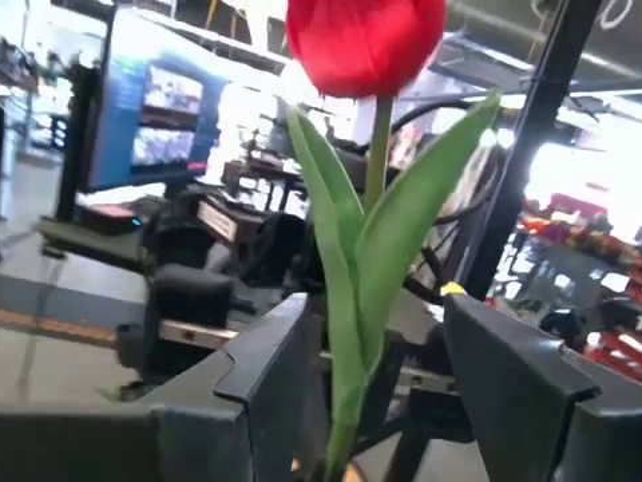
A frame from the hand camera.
> Of the two, point 10,336 and point 639,141, which one is farther back?
point 639,141
> How far does the camera sit from point 333,184?
0.1 m
> Who is nearer to the camera, point 345,230 or point 28,234?
point 345,230
> I'd like the distance from the camera to point 19,249.
3.1 m
> From point 10,336, how far is point 345,230?
2.6 m
